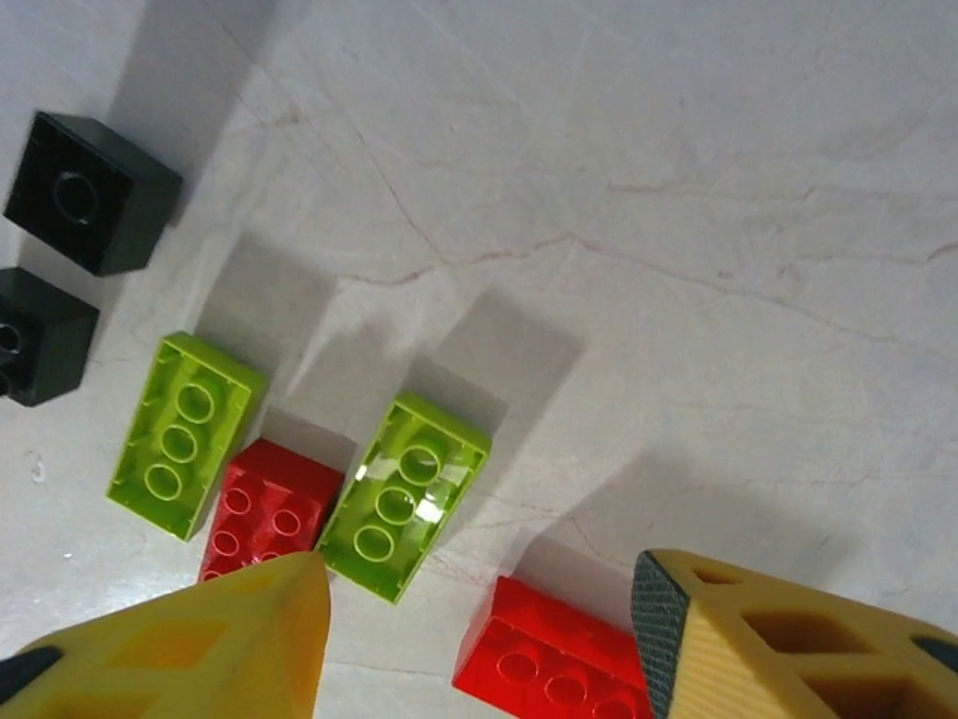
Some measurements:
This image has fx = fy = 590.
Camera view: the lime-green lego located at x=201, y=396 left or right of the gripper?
Left, I think.

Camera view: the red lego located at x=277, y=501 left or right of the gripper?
Left, I think.

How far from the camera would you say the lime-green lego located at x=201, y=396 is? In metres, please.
The camera is 0.183 m from the lime-green lego located at x=201, y=396.

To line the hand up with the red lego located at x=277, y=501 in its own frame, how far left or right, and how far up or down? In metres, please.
Aligning the claw with the red lego located at x=277, y=501 in the gripper's frame takes 0.060 m to the left and 0.042 m down.

